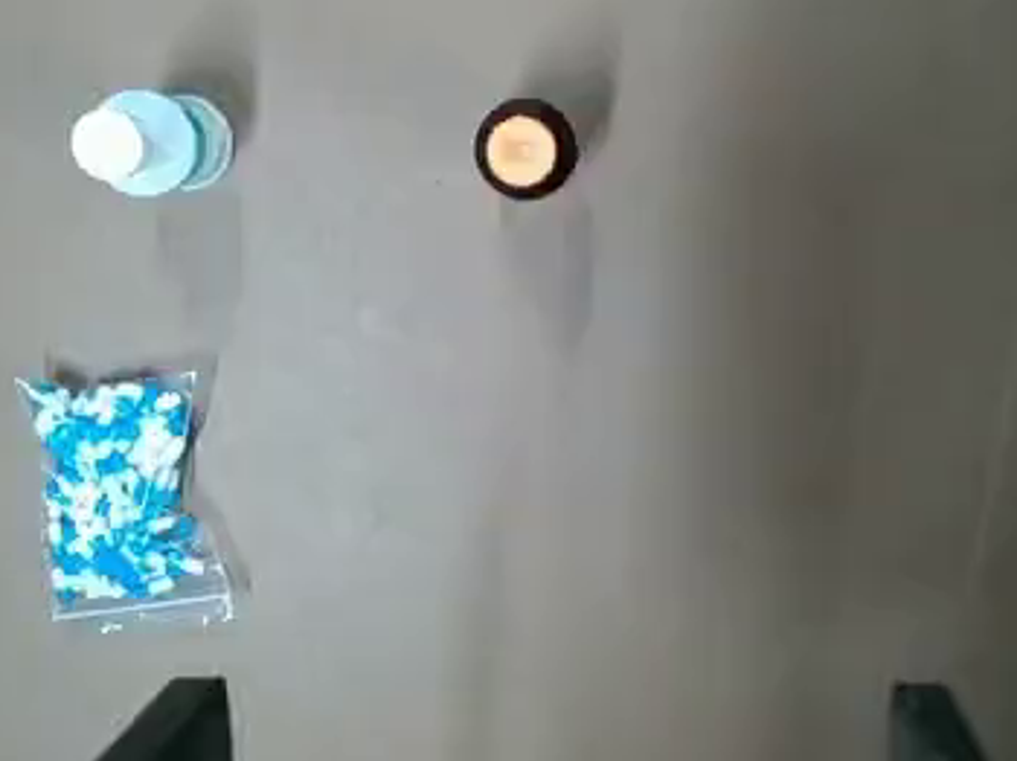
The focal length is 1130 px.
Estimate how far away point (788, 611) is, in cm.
60.9
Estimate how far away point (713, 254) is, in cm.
57.3
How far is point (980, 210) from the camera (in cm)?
57.4
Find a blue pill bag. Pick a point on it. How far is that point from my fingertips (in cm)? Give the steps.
Where the fingertips would meet: pixel (567, 701), depth ≈ 15.6 cm
Blue pill bag: pixel (135, 559), depth ≈ 58.2 cm
Forward = object depth - fingertip depth = 58.2 - 15.6 = 42.6 cm
Right of the fingertips ≈ -24.7 cm
Down from the fingertips ≈ 6.5 cm
Distance = sqrt(forward^2 + right^2 + down^2) = sqrt(42.6^2 + (-24.7)^2 + 6.5^2) = 49.7 cm
